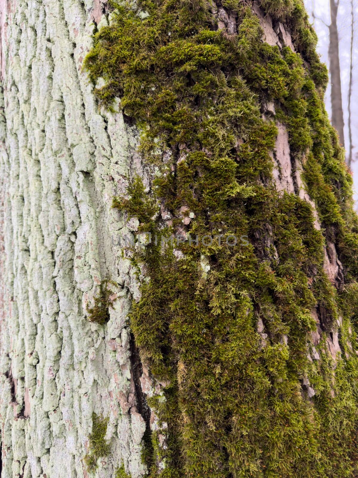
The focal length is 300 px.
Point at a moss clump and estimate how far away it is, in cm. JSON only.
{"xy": [97, 442], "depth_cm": 37.8}
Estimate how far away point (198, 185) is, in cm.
37.7
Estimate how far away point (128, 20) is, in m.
0.40
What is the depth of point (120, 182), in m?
0.40
